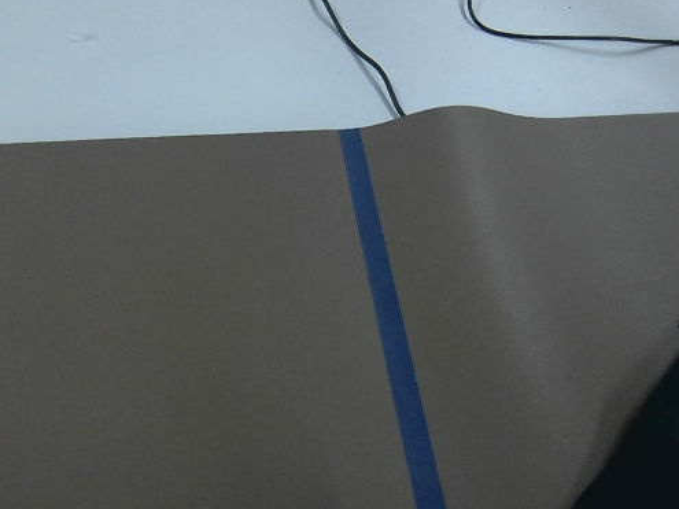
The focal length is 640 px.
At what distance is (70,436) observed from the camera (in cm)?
21.5

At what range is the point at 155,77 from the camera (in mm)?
458

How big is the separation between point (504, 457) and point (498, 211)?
0.359 ft

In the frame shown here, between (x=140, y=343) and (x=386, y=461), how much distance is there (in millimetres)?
100

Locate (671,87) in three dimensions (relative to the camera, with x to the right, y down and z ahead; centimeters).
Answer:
(26.2, -13.2, 51.5)

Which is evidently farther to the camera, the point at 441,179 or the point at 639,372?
the point at 441,179

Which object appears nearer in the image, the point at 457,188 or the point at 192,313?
the point at 192,313

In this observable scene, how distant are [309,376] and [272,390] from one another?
15mm

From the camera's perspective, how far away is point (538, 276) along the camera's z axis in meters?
0.271

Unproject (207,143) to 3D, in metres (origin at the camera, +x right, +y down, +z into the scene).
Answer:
(-0.060, -0.051, 0.292)

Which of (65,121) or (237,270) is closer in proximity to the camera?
(237,270)

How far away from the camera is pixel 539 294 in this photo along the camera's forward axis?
0.266m

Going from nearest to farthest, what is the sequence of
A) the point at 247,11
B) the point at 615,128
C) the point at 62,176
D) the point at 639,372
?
the point at 639,372 → the point at 62,176 → the point at 615,128 → the point at 247,11

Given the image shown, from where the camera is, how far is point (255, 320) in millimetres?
246

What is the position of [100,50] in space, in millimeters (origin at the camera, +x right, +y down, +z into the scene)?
(-175, -150, 467)

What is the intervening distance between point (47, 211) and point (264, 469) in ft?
0.463

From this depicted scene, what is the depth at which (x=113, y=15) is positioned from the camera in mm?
488

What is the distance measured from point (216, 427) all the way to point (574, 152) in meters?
0.211

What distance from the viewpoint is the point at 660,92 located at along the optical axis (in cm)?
51.0

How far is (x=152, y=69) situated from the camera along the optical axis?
0.462 metres

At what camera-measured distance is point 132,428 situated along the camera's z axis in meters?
0.219

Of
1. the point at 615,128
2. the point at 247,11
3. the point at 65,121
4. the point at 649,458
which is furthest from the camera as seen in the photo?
the point at 247,11

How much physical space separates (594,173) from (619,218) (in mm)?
27
